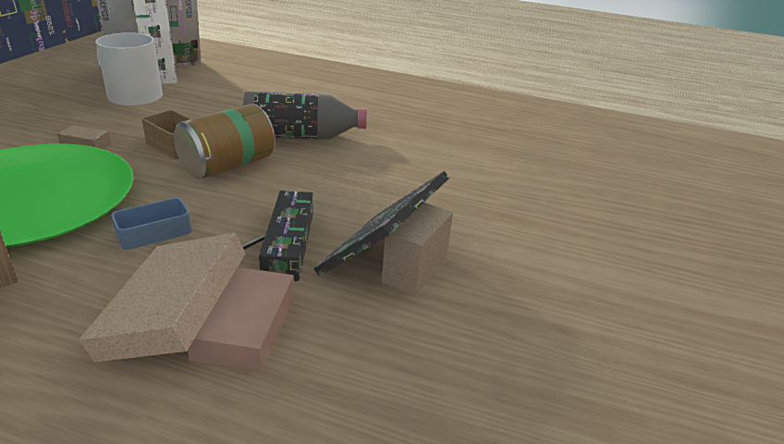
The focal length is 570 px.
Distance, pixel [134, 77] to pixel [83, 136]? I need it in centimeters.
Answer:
About 16.7 centimetres.
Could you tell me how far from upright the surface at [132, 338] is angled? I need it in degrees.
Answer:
About 1 deg.
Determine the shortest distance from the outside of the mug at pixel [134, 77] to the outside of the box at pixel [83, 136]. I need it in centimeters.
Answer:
About 12.7 centimetres.
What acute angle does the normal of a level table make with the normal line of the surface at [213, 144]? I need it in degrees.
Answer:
About 63 deg.
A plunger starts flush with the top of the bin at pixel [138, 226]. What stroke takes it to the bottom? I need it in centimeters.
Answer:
About 2.4 centimetres.
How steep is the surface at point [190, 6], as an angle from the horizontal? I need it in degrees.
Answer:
About 70 deg.
